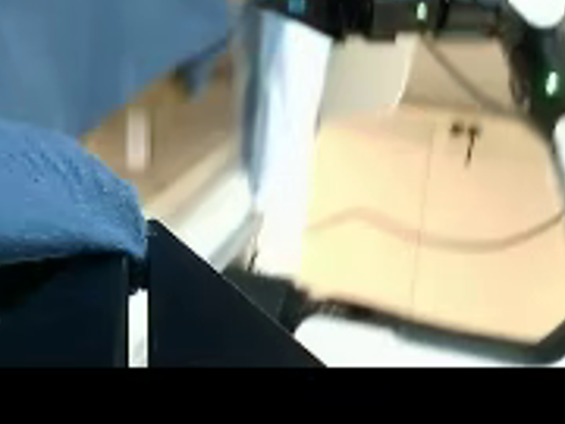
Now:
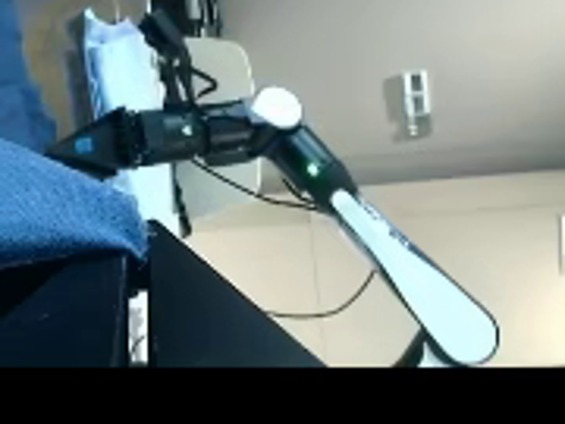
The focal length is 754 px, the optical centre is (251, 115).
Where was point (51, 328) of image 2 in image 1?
on the gripper
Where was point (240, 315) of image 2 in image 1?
on the gripper
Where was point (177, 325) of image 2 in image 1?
on the gripper
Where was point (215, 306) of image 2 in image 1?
on the gripper
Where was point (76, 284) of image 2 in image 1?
on the gripper
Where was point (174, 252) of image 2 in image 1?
on the gripper
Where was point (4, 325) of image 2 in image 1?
on the gripper
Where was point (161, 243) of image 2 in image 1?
on the gripper
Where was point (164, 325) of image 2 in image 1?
on the gripper
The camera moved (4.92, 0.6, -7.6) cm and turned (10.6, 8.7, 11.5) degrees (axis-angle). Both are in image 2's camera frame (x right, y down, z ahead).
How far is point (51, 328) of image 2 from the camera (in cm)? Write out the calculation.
Match in image 1: it moves with the camera, so can't triangulate
Estimated depth: about 10.8 cm
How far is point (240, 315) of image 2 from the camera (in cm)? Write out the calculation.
Match in image 1: it moves with the camera, so can't triangulate
Estimated depth: about 11.4 cm
